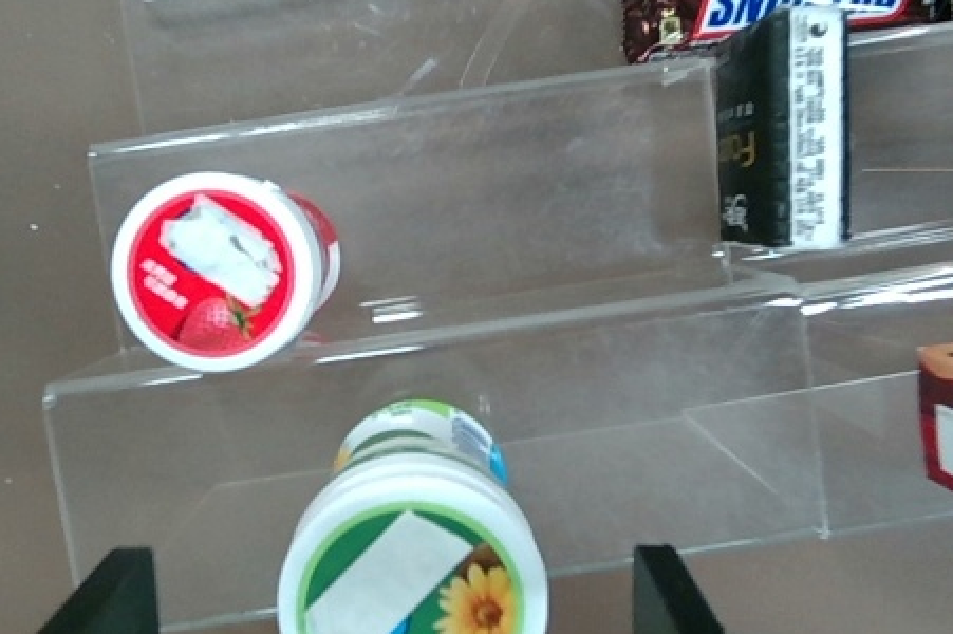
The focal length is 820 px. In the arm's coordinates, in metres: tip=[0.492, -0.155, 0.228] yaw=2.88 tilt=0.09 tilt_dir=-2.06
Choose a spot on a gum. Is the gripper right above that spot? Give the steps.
Gum: at (413, 594)
Spot straight below the gripper: (399, 547)
Error right in the picture ≈ 0.002 m
Error up in the picture ≈ -0.010 m
Picture right, in the arm's axes = (cos(yaw), sin(yaw)) = (cos(2.88), sin(2.88)) = (-0.966, 0.259)
Picture up, in the arm's axes = (-sin(yaw), cos(yaw)) = (-0.259, -0.966)
Move = error right * picture right + error up * picture up = 0.002 * (-0.966, 0.259) + (-0.010) * (-0.259, -0.966) = (0.001, 0.010) m
Goal = tip + move = (0.492, -0.155) + (0.001, 0.010) = (0.493, -0.145) m
Length of the move = sqrt(0.001^2 + 0.010^2) = 0.010 m
Lined up (within 0.02 m)? 0.010 < 0.02, so yes
